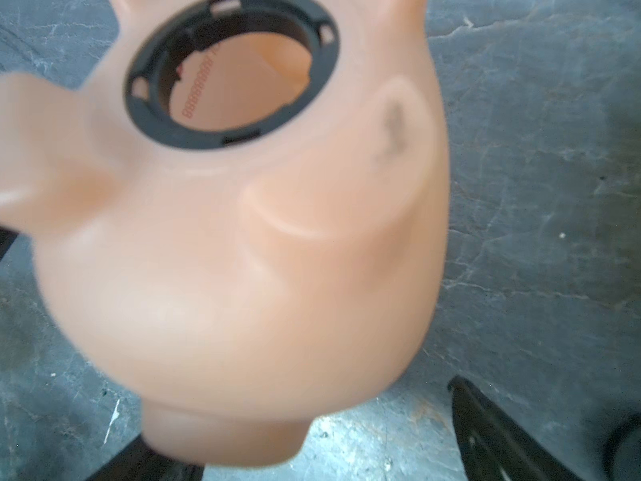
Along the camera's viewing axis, the spot at pixel (541, 121) is 11.8cm out.
The spot at pixel (435, 316) and the spot at pixel (467, 356) are 2.0cm apart.
In camera coordinates, the spot at pixel (435, 316) has a depth of 12.2cm.
The 3D distance between the spot at pixel (533, 266) and the spot at pixel (541, 121) comes to 6.2cm.
The spot at pixel (533, 266) sits 11.2cm from the camera.
Relative to the camera, the spot at pixel (558, 180) sits at a depth of 11.3cm.
From the viewpoint of this photo, the spot at pixel (556, 118) is 11.6cm away.
